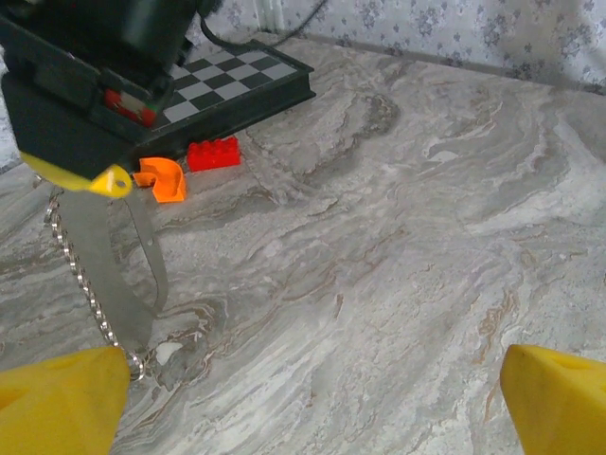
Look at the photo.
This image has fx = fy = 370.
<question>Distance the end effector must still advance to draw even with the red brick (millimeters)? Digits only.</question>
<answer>384</answer>
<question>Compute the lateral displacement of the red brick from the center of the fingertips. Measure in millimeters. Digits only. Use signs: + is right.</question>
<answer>-122</answer>
